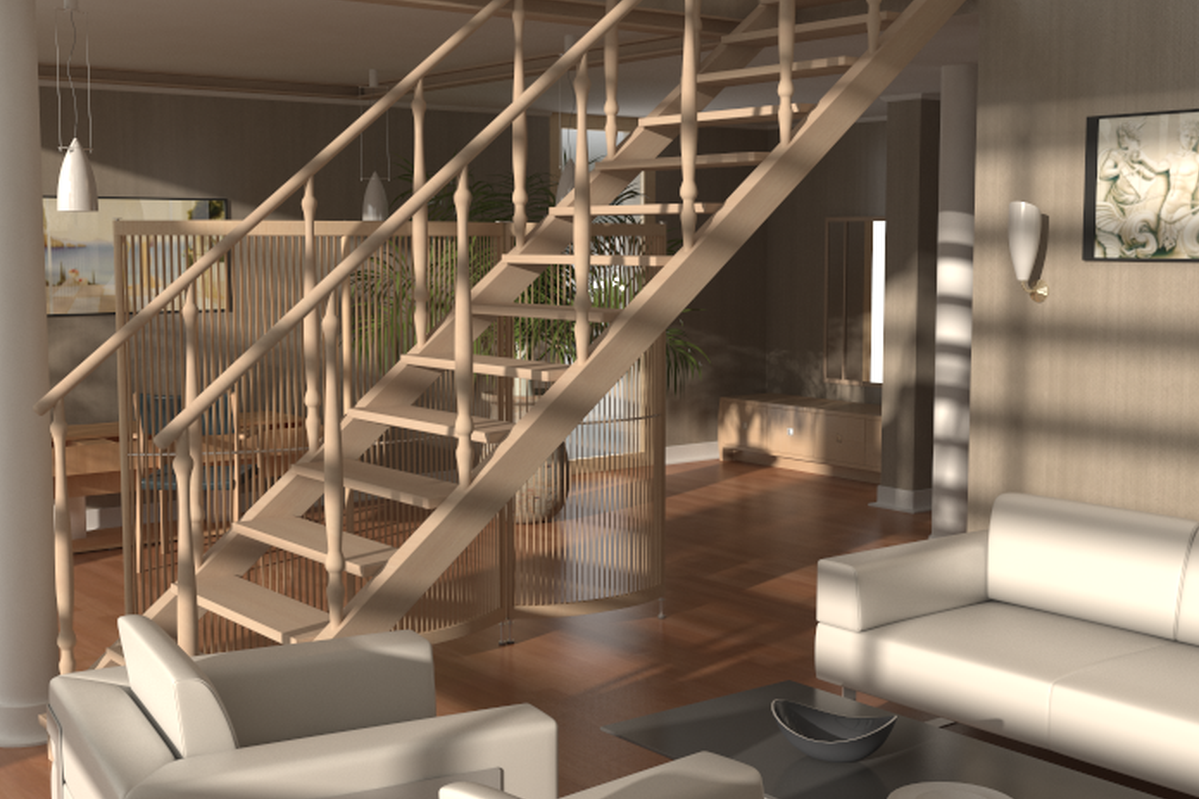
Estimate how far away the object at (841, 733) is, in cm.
378.5
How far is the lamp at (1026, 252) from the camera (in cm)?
536.8
